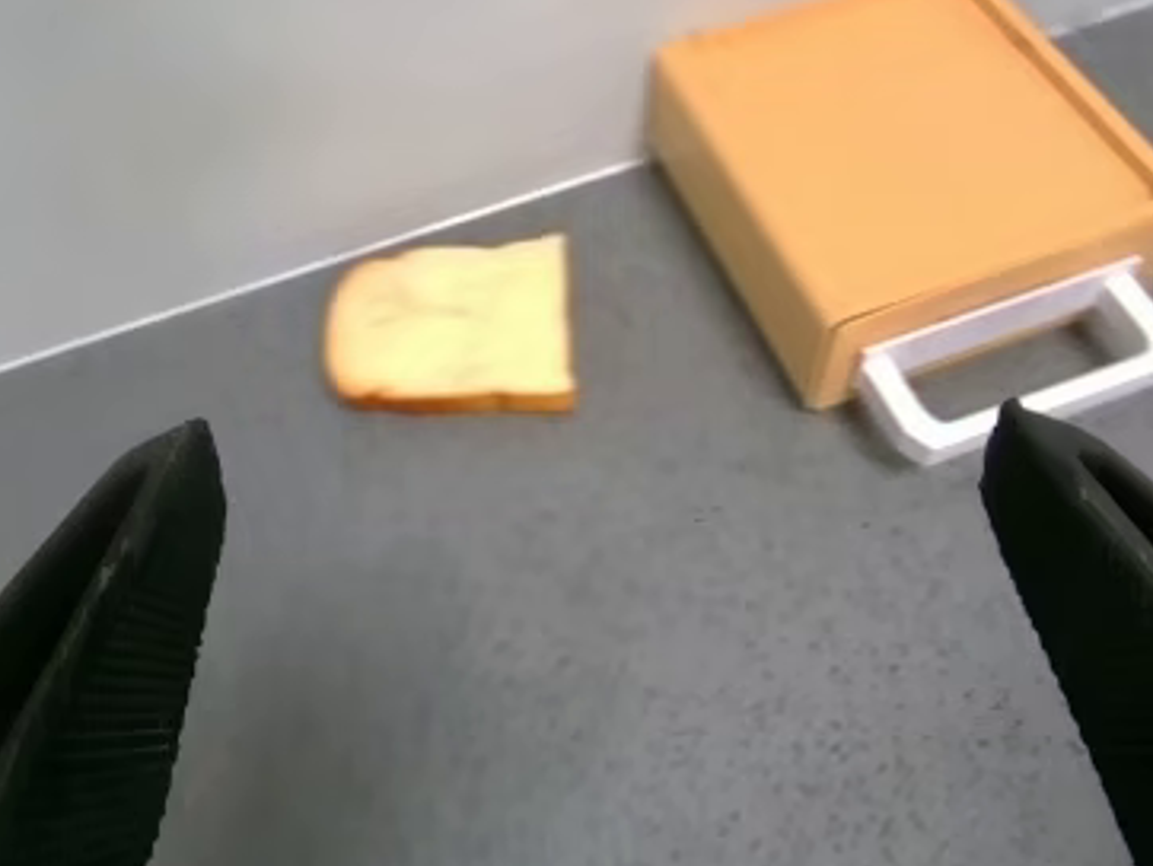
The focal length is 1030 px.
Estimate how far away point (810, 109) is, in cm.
53.7
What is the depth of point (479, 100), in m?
0.56
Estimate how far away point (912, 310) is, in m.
0.48
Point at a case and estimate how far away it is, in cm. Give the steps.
Pixel: (915, 160)
Edges: (704, 243), (1094, 86)
Size in pixels = sqrt((1094 - 704)**2 + (243 - 86)**2) = 420 px
Real size ~ 20.9 cm
Depth = focal length * real size / size in pixels = 1030 * 20.9 / 420 = 51.3 cm
